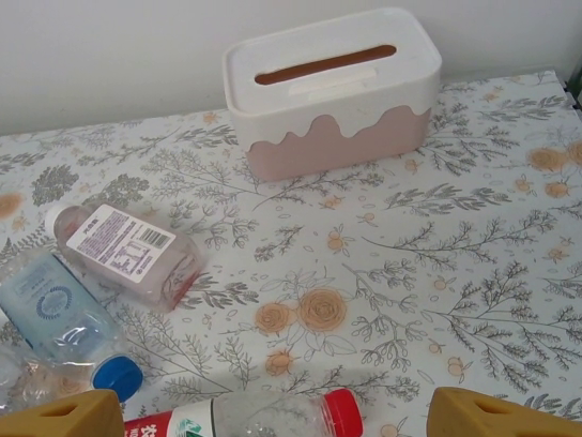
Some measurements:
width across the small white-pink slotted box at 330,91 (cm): 18.2
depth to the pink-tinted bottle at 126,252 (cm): 35.8
